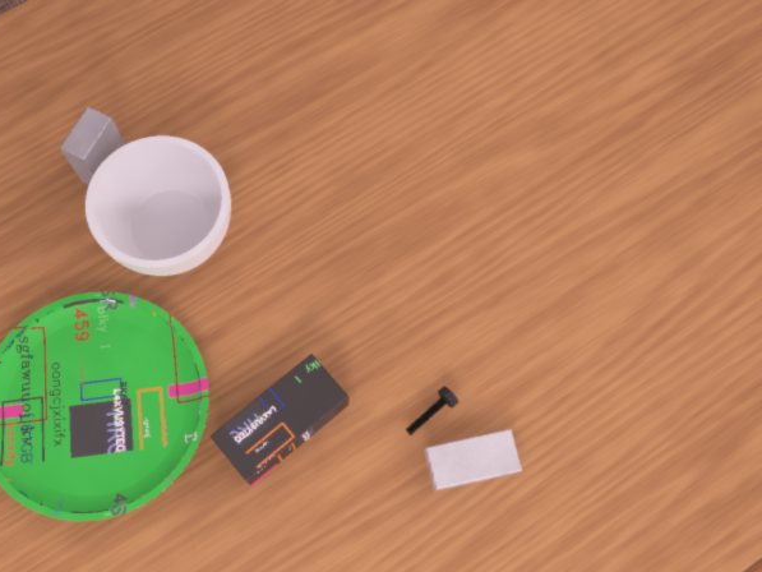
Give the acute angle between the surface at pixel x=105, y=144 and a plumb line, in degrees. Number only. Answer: 0
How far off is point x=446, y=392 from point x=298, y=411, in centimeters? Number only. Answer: 9.7
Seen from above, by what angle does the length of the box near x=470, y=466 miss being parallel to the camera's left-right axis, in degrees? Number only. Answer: 13
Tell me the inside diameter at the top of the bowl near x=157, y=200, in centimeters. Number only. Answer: 8.3
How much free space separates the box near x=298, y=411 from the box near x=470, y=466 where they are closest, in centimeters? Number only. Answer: 5.7
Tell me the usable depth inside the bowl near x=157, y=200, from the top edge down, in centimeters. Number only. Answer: 4.3
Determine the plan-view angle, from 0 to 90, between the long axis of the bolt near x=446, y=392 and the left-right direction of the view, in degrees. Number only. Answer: 42
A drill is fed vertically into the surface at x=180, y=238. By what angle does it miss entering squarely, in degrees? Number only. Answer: 0
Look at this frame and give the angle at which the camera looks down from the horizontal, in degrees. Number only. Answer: 71
